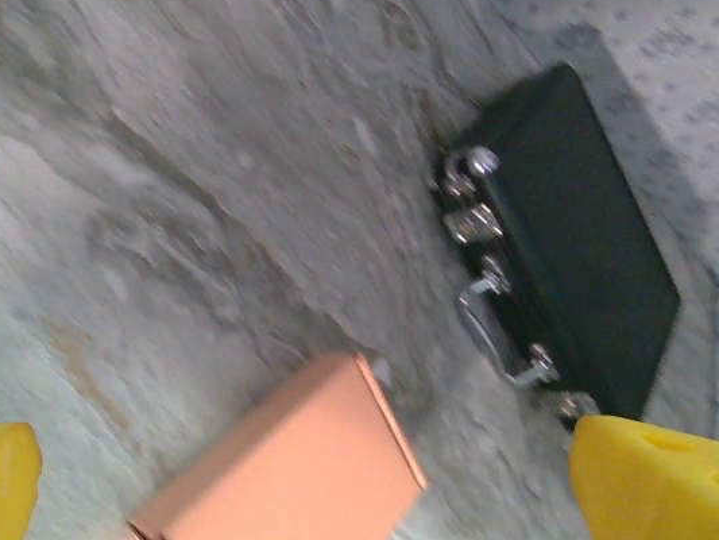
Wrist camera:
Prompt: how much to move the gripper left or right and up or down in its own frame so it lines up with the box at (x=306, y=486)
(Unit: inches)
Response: right 0.2 and down 6.5

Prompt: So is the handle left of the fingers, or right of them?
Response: right

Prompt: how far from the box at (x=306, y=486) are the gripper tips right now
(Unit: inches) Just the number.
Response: 8.3

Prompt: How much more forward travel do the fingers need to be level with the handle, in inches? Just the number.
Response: 12.2

